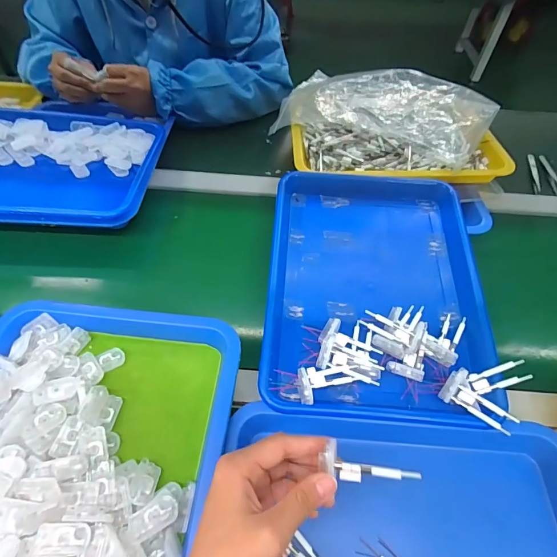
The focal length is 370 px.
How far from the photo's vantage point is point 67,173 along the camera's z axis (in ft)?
1.86

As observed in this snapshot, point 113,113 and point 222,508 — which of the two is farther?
point 113,113

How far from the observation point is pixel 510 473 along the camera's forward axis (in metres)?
0.36

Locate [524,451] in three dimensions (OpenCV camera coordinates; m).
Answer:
(0.242, 0.170, 0.362)

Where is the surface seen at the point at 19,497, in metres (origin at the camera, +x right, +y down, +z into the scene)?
(-0.209, 0.177, 0.296)

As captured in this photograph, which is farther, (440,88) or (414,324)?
(440,88)

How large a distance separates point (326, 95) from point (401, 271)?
35.3 centimetres

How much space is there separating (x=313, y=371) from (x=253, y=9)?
676 mm

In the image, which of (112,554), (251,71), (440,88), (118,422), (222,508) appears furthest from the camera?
(251,71)

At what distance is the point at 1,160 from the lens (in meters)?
0.56

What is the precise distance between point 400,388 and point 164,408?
0.24m

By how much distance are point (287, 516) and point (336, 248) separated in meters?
0.33

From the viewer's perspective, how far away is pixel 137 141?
60.4 cm

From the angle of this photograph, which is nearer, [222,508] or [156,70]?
[222,508]

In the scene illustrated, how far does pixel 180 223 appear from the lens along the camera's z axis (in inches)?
22.66

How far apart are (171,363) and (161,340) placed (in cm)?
3.3

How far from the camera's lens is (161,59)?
2.415ft

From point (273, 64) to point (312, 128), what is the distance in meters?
0.20

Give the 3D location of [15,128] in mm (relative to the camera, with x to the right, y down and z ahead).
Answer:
(-430, -245, 600)

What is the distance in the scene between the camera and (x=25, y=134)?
0.59 meters

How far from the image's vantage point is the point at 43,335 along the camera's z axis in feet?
1.32

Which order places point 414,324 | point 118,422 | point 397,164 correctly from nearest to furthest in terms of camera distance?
point 118,422
point 414,324
point 397,164

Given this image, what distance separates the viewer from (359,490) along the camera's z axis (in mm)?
387
